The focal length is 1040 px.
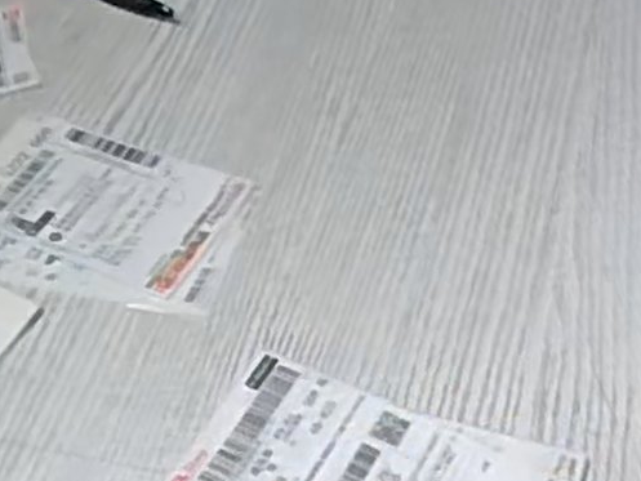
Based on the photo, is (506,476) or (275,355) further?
(275,355)

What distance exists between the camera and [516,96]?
51.5 cm

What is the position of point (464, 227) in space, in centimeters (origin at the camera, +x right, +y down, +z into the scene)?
(6.3, -0.5, 45.7)

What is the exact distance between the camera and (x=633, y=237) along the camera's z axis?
0.453m

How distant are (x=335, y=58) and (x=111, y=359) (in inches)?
8.14

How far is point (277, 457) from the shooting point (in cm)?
38.1

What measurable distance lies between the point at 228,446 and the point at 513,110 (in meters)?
0.225

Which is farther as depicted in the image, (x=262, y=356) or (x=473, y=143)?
(x=473, y=143)

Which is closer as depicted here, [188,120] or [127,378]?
[127,378]

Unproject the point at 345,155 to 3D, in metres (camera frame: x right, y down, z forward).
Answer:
(0.011, -0.040, 0.491)

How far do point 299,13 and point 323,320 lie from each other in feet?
0.683

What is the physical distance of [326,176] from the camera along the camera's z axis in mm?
482

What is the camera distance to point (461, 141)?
1.619 ft

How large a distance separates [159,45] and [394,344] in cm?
23.3

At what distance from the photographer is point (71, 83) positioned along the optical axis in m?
0.531

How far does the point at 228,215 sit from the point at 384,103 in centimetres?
10.3

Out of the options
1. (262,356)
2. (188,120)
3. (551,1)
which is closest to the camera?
(262,356)

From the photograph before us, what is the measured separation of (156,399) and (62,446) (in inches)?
1.58

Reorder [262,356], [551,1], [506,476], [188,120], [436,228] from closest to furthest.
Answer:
[506,476] < [262,356] < [436,228] < [188,120] < [551,1]

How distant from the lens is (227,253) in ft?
1.462

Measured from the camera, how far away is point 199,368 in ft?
1.338

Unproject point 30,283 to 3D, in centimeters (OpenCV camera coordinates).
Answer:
(-12.5, 1.8, 43.9)

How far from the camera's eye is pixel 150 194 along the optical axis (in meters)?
0.475
